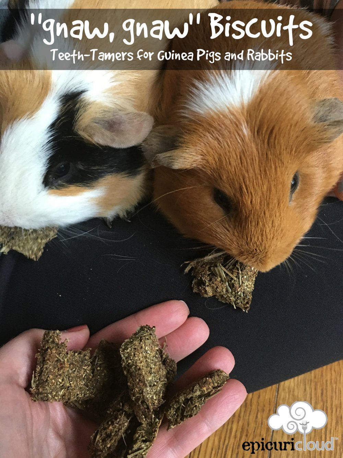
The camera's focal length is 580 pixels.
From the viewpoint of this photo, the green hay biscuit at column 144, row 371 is 0.303 meters away.
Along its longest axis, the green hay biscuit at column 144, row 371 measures 0.048 meters.
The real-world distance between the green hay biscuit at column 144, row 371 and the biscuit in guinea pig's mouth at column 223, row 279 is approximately 0.069 meters.
